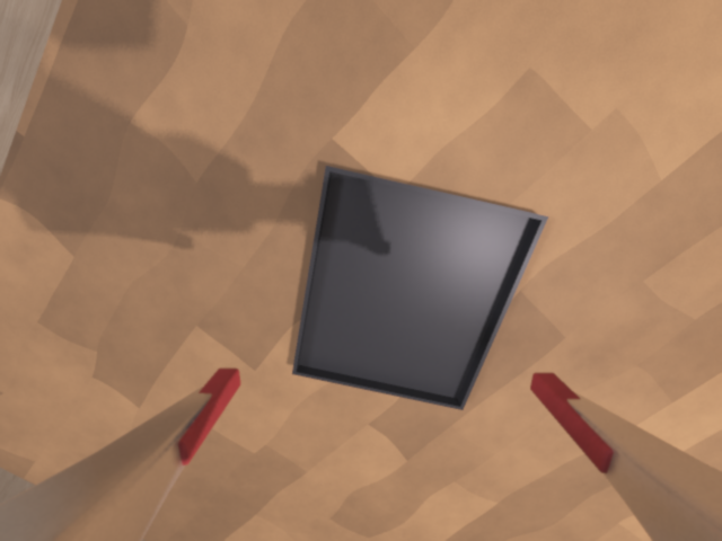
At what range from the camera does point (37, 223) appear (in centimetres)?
20.7

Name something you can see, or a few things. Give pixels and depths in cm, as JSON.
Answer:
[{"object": "tray", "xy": [407, 286], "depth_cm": 20.5}]

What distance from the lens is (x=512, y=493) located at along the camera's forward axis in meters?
0.28

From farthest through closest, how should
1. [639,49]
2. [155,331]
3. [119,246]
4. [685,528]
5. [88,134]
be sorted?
[155,331]
[119,246]
[88,134]
[639,49]
[685,528]

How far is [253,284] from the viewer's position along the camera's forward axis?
0.21 m

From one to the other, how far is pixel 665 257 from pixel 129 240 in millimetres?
390

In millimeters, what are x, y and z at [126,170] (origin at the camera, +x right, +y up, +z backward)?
(-163, 70, -191)

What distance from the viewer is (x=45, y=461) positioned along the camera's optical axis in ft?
0.96

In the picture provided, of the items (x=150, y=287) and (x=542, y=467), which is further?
(x=542, y=467)

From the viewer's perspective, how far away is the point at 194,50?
0.544ft

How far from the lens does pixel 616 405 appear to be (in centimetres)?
23.5

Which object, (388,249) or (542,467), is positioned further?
(542,467)

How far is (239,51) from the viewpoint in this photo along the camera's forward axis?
0.17 meters

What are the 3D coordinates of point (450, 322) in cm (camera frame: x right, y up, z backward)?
(7.0, -4.1, -21.3)

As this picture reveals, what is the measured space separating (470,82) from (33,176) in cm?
30.5

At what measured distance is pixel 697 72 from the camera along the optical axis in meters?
0.16

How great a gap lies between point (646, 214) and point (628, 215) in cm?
1.1

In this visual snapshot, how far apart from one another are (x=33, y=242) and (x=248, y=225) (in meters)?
0.17
